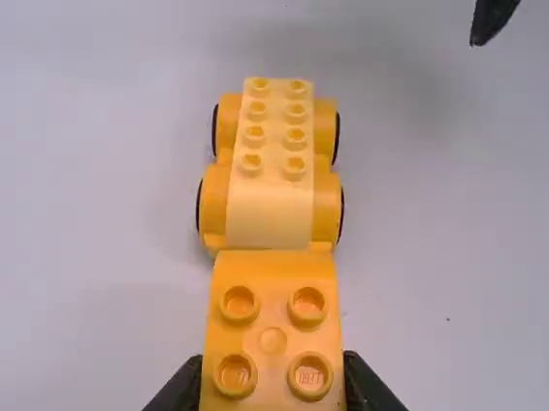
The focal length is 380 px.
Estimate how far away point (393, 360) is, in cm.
14.6
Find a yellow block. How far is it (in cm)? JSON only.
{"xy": [274, 399], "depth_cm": 8.0}
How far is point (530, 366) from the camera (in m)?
0.147
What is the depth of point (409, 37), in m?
0.272
